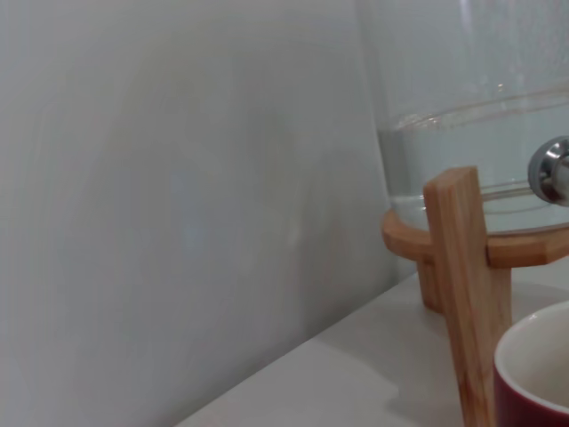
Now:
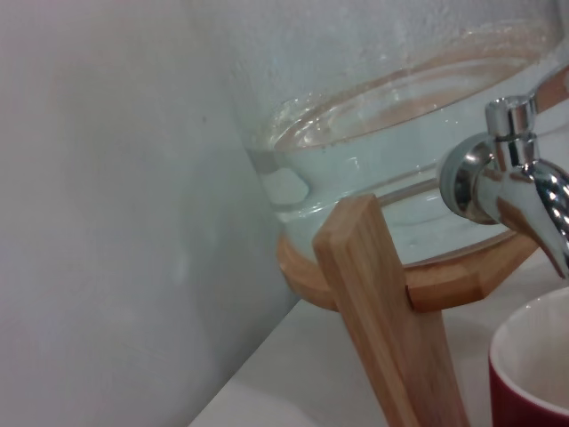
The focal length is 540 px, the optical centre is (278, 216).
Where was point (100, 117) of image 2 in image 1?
[265, 101]
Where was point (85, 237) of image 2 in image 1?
[235, 186]
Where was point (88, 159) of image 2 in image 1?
[250, 129]
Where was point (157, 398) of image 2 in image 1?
[256, 331]
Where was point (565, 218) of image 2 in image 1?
out of view
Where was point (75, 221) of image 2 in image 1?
[231, 172]
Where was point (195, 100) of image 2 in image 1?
[334, 105]
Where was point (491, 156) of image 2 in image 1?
[568, 151]
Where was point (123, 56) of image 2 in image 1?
[291, 59]
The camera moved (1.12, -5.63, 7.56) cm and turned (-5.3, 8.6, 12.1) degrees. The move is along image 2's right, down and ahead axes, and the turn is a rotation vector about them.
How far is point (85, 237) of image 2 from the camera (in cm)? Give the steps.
Same point in image 1: (235, 186)
Lens distortion: small
Without the rotation = (235, 186) rotated by (5.3, -8.6, -12.1) degrees = (141, 153)
Disparity in y = 153 - 237 = -84 px
Pixels from centre = 153 - 216 = -63 px
Depth = (focal length * move down - pixels from centre * move ahead) / disparity = (540 * (-5.63) - (-63) * 7.56) / (-84) = (-3040.2 - (-476.28)) / (-84) = -2563.92 / (-84) = 30.5 cm
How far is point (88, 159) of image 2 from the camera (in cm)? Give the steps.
Same point in image 1: (250, 129)
Lens distortion: small
Without the rotation = (250, 129) rotated by (5.3, -8.6, -12.1) degrees = (143, 92)
Disparity in y = 92 - 159 = -67 px
Pixels from centre = 92 - 216 = -124 px
Depth = (focal length * move down - pixels from centre * move ahead) / disparity = (540 * (-5.63) - (-124) * 7.56) / (-67) = (-3040.2 - (-937.44)) / (-67) = -2102.76 / (-67) = 31.4 cm
